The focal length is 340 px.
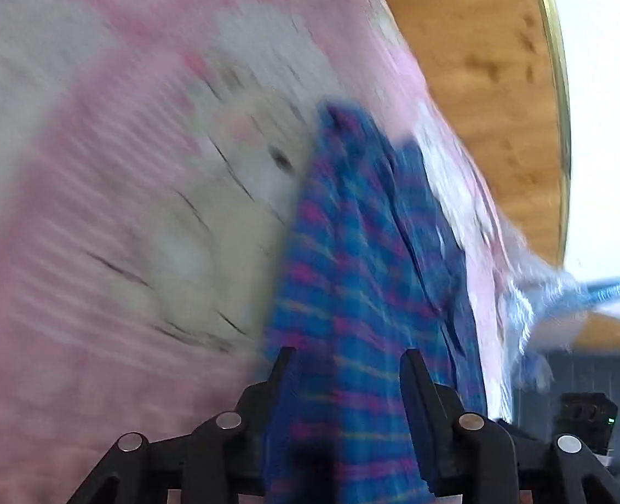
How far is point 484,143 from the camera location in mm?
516

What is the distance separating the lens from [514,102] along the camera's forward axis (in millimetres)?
422

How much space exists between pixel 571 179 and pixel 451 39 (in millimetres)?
412

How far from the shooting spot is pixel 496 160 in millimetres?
542

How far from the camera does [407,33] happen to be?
1.219 feet

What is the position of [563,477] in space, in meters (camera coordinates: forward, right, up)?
(0.045, 0.054, -0.050)

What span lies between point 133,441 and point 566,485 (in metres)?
0.106

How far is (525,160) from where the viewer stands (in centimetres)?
52.3

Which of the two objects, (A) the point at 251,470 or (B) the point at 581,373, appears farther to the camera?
(B) the point at 581,373

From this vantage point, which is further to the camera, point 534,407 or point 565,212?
point 534,407

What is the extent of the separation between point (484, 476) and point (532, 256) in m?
0.917

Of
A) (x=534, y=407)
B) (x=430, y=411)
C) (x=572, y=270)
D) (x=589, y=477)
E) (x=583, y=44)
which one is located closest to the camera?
(x=589, y=477)

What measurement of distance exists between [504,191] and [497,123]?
191mm

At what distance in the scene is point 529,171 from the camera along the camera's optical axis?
54.4 centimetres

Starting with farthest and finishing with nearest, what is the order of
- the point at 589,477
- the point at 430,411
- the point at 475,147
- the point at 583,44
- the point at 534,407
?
the point at 534,407 → the point at 475,147 → the point at 583,44 → the point at 430,411 → the point at 589,477

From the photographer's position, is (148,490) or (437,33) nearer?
(148,490)

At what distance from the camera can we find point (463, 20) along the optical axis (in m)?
0.330

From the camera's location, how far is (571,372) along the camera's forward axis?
166.2 centimetres

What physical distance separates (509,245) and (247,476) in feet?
2.820

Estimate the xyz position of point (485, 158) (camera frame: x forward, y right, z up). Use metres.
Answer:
(0.545, 0.319, 0.178)

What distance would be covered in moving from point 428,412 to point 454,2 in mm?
453

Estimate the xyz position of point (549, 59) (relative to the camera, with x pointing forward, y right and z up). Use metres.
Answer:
(0.333, 0.330, 0.285)

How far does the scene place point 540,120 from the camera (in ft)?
1.422
